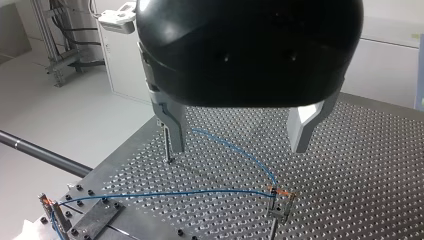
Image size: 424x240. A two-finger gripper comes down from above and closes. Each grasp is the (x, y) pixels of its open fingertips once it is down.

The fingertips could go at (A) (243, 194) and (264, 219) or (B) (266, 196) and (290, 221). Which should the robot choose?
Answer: B

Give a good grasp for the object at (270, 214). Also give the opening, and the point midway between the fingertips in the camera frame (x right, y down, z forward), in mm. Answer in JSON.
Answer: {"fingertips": [[261, 204], [297, 215]], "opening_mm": 55, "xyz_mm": [98, 126, 462]}

